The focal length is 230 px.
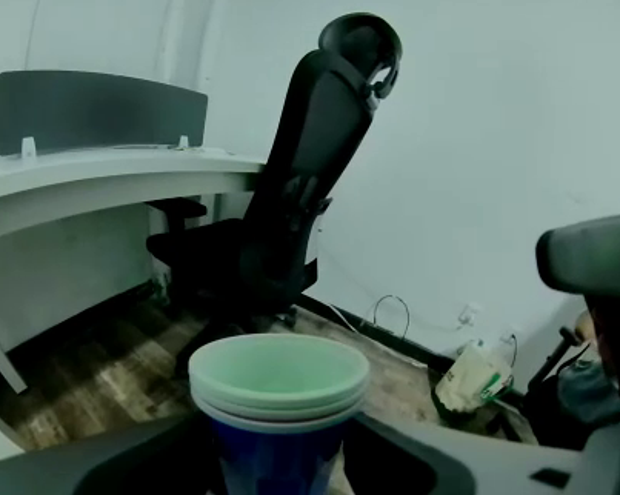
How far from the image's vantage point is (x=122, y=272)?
0.901 meters

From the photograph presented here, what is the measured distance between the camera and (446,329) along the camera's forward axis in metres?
1.066

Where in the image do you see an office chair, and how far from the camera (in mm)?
(311, 171), 709 mm

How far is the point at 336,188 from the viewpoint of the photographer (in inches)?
44.77

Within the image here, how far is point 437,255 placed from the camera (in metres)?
1.026

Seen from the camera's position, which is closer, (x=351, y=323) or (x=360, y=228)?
(x=360, y=228)

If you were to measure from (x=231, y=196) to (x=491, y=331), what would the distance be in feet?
5.003

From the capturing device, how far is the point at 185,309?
3.534 ft

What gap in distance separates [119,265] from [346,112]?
1101 mm

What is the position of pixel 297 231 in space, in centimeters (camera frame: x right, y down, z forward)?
(-3.6, -4.9, 69.7)

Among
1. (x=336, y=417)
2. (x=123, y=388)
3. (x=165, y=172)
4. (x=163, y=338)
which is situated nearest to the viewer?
(x=336, y=417)

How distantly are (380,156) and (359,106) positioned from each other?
0.439 metres

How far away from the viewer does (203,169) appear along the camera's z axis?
0.383 m

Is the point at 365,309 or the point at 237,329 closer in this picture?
the point at 237,329

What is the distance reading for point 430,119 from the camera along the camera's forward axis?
35.82 inches

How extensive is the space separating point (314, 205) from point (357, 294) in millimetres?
700

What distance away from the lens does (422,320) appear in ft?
3.634

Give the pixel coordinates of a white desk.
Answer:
[20, 217]

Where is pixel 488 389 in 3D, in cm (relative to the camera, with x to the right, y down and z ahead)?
(75.3, 53.0, 72.4)
